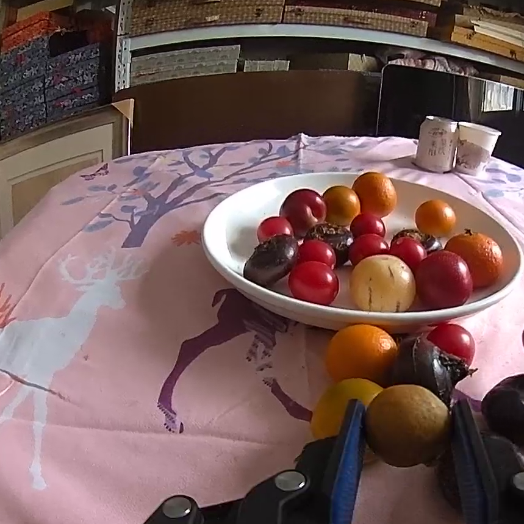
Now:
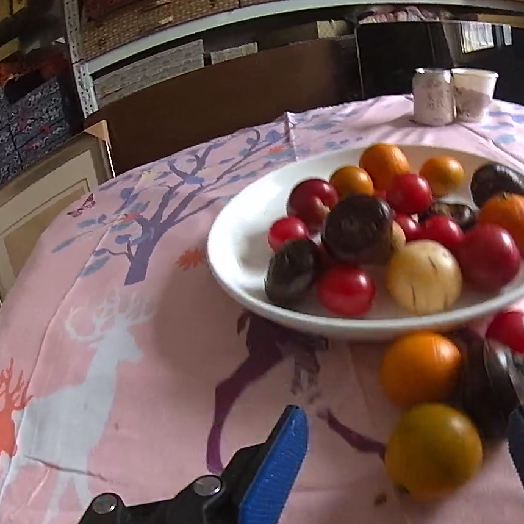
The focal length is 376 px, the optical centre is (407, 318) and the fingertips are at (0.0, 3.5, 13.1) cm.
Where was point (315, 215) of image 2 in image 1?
[303, 220]
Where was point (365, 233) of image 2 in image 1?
[341, 241]
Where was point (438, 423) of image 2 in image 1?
[362, 393]
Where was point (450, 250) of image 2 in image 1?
[410, 266]
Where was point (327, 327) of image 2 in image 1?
[288, 305]
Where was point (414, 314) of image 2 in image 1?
[366, 310]
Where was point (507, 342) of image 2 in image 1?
[439, 344]
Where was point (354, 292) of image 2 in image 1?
[320, 285]
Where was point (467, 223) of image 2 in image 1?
[433, 249]
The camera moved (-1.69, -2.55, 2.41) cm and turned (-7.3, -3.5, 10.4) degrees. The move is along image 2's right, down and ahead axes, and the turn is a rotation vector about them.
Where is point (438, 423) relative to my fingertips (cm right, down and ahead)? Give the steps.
Match in image 1: (362, 393)
Lens distortion: small
Without the rotation = (362, 393) rotated by (7.3, 3.5, -10.4) degrees = (395, 349)
Shift in y = 349 - 423 = -74 px
Pixels from centre = 349 - 318 = 31 px
Depth = (focal length * move down - pixels from centre * move ahead) / shift = (376 * (-2.55) - 31 * 2.41) / (-74) = (-958.8 - 74.71) / (-74) = -1033.51 / (-74) = 14.0 cm
Right of the camera = (x - centre x) * depth / focal length = (438 - 407) * 14.0 / 376 = 1.2 cm
Down from the camera = (y - centre y) * depth / focal length = (423 - 318) * 14.0 / 376 = 3.9 cm
Offset = (right, down, depth) - fingertips = (1.2, 3.9, 14.0) - (0.0, 3.5, 13.1) = (1.2, 0.4, 0.9) cm
Would the fingertips close on that exact spot? maybe
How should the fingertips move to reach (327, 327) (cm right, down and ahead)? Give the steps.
Match in image 1: (288, 305)
Lens distortion: small
Without the rotation = (288, 305) rotated by (7.3, 3.5, -10.4) degrees = (307, 277)
Shift in y = 277 - 327 = -50 px
Pixels from centre = 277 - 318 = -41 px
Depth = (focal length * move down - pixels from centre * move ahead) / shift = (376 * (-2.55) - (-41) * 2.41) / (-50) = (-958.8 - (-98.81)) / (-50) = -859.99 / (-50) = 17.2 cm
Right of the camera = (x - centre x) * depth / focal length = (327 - 407) * 17.2 / 376 = -3.7 cm
Down from the camera = (y - centre y) * depth / focal length = (327 - 318) * 17.2 / 376 = 0.4 cm
Offset = (right, down, depth) - fingertips = (-3.7, 0.4, 17.2) - (0.0, 3.5, 13.1) = (-3.7, -3.1, 4.1) cm
Would the fingertips close on that exact spot? no
